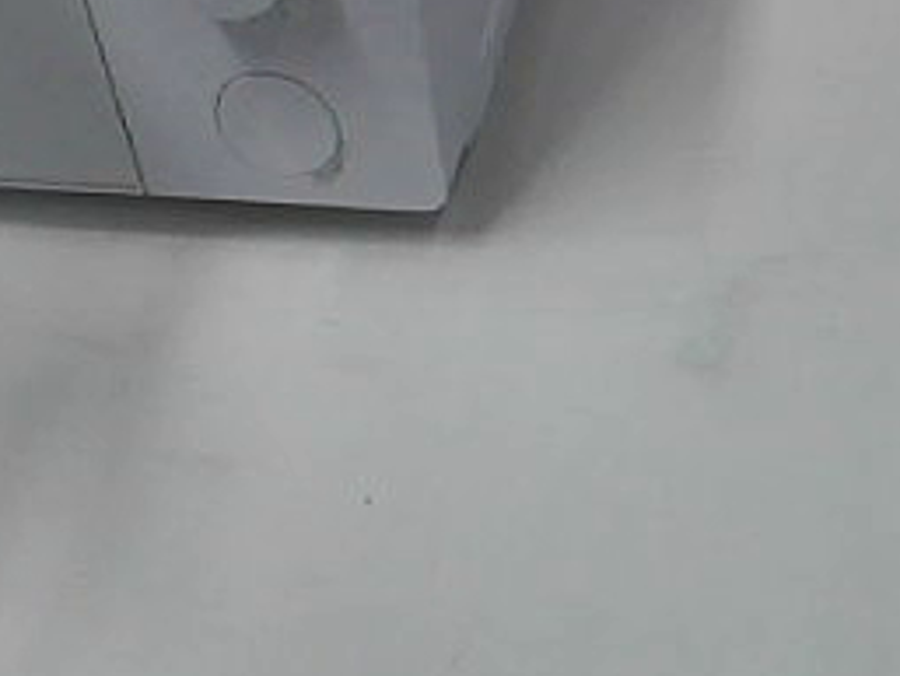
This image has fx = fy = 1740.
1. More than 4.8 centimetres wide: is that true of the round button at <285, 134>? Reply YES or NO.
NO.
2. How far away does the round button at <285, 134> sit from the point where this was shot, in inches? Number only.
19.8
